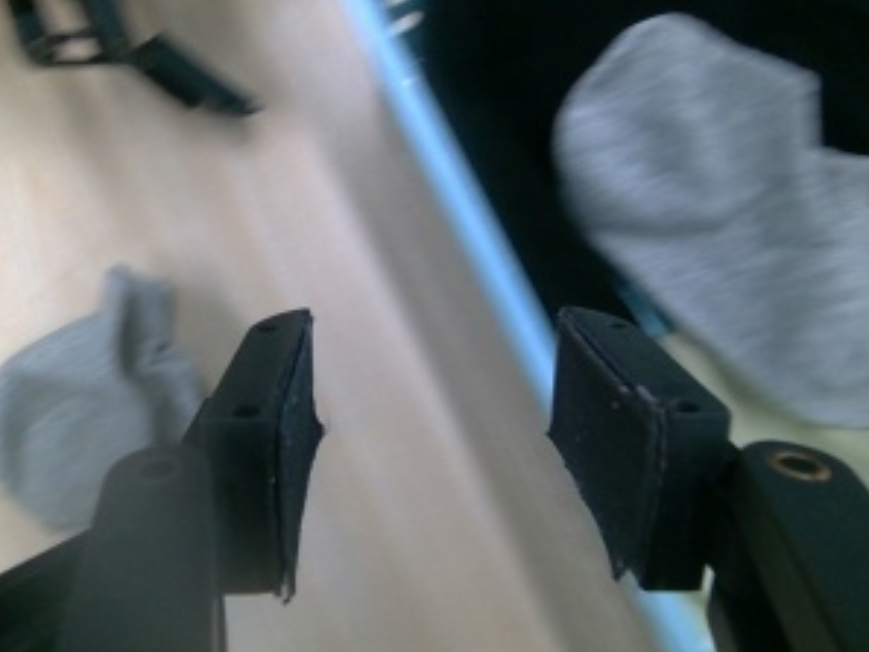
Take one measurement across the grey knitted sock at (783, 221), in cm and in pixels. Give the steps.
Real size ≈ 7.0 cm
Endpoints: (684, 325), (848, 155)
Apparent size = sqrt((848 - 684)^2 + (325 - 155)^2) = 236 px
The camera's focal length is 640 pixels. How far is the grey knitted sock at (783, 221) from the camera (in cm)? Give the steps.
Distance from the camera = focal length * real size / apparent size = 640 * 7.0 / 236 = 19.0 cm
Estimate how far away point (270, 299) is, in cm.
22.7
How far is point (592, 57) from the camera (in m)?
0.21
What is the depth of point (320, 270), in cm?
22.6
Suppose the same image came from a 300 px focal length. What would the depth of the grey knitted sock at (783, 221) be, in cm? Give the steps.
Distance from the camera = focal length * real size / apparent size = 300 * 7.0 / 236 = 8.9 cm
